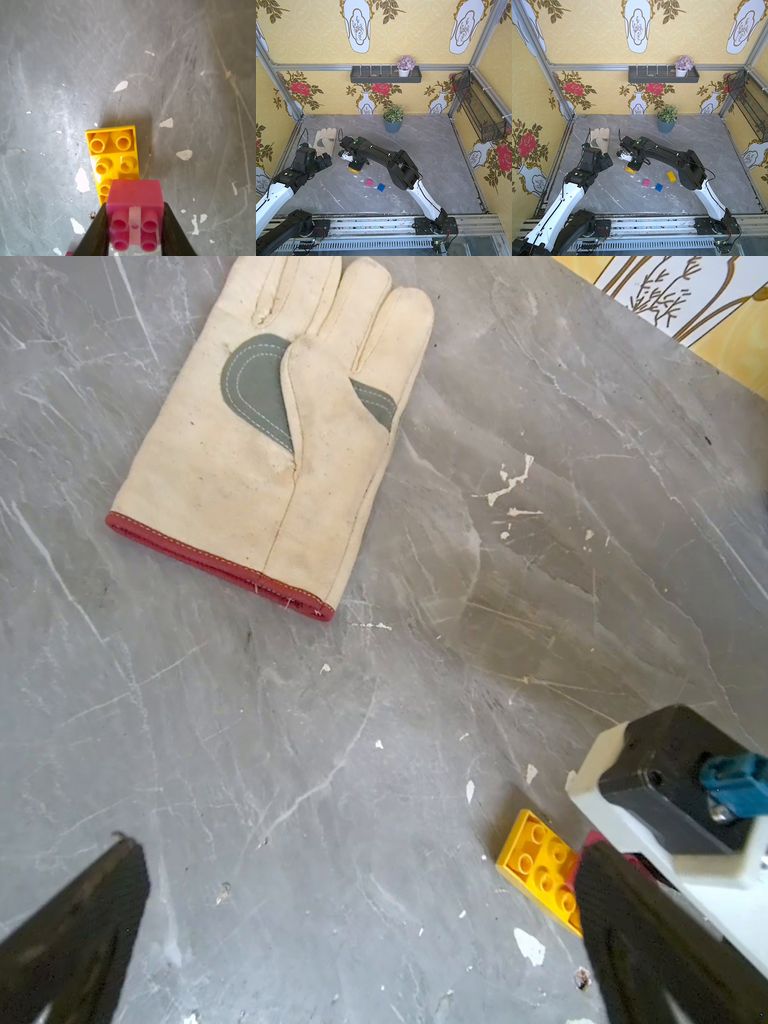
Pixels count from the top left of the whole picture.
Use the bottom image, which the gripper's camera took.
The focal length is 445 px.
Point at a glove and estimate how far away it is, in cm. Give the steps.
Pixel: (266, 437)
Edges: (181, 368), (390, 459)
Apparent span = √((390 − 181)² + (459 − 368)²) = 228 px
Actual span ≈ 13.4 cm
Depth = focal length × actual span / apparent span = 445 × 13.4 / 228 = 26.2 cm
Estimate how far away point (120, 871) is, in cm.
9.2
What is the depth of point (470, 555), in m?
0.300
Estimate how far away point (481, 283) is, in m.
0.374
